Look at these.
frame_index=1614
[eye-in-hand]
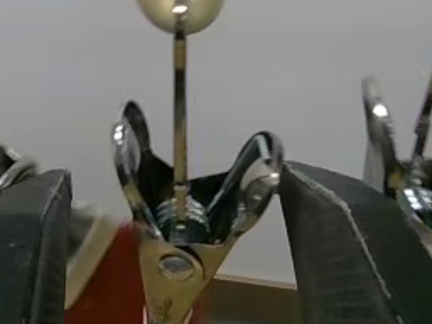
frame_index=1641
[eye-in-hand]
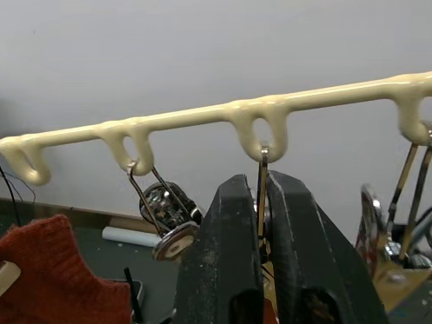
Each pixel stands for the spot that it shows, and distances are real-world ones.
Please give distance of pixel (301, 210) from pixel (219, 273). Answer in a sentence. That's roughly 1.0 in.
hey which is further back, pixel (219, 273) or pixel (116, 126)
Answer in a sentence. I'd go with pixel (116, 126).
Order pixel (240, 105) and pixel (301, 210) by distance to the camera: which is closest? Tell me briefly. Going with pixel (301, 210).
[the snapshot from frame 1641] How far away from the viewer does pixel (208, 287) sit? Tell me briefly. Around 2.4 in.
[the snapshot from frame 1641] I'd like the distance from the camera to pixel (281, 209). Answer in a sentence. Its depth is about 3.1 in.
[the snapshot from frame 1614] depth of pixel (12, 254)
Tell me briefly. 2.8 in or so.
